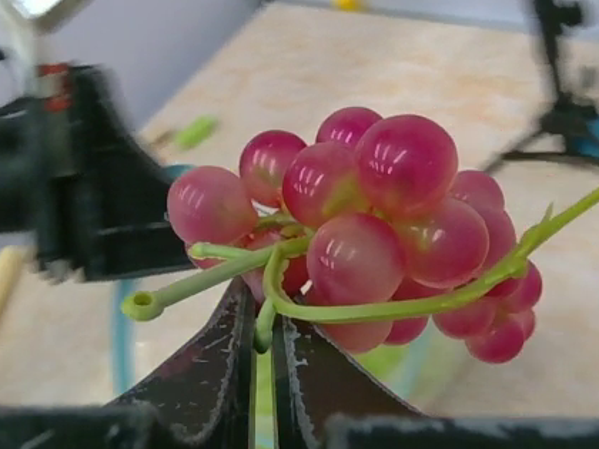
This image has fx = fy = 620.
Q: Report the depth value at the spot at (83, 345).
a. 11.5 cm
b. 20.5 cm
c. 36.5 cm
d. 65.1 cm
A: d
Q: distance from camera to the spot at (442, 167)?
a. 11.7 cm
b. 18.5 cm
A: a
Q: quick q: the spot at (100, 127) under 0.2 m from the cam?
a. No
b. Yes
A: a
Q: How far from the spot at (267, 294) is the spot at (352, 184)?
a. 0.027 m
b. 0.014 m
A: a
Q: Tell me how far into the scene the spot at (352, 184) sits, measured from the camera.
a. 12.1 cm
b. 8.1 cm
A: a
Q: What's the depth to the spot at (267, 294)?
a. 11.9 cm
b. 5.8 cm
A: a
